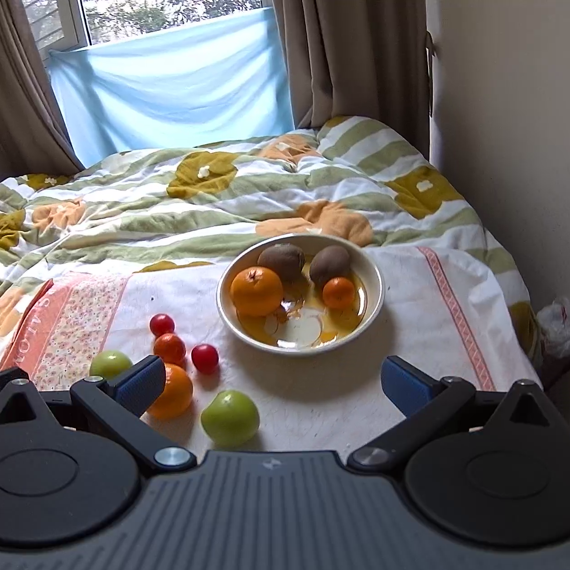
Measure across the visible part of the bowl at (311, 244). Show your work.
Physical size ~ 19.7 cm
Edges: (216, 295), (384, 295)
Size in the image = 384 - 216 = 168 px
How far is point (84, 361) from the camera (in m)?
0.391
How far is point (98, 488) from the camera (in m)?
0.040
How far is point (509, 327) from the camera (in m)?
0.296
